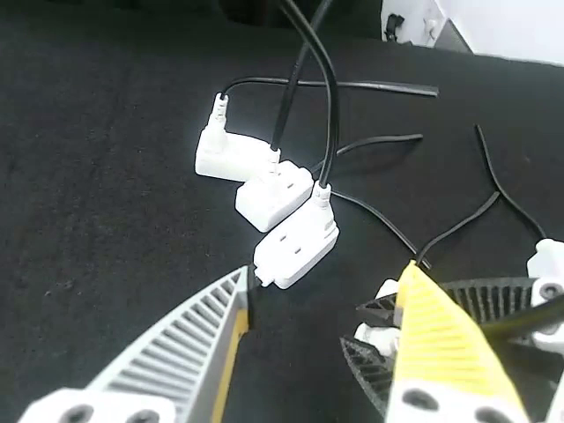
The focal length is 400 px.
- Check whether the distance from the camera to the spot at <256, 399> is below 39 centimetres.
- Yep
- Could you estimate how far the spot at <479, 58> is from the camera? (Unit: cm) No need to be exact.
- About 43 centimetres.
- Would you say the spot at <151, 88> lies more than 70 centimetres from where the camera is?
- Nope
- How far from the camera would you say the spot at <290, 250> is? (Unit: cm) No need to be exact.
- The spot at <290, 250> sits about 23 centimetres away.
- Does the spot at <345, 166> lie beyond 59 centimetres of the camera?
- Nope
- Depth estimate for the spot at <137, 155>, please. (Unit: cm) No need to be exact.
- 28 centimetres, roughly.
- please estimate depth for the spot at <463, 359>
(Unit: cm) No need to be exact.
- It's roughly 8 centimetres from the lens.
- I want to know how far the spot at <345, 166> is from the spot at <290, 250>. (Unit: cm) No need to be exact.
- Estimated: 10 centimetres.
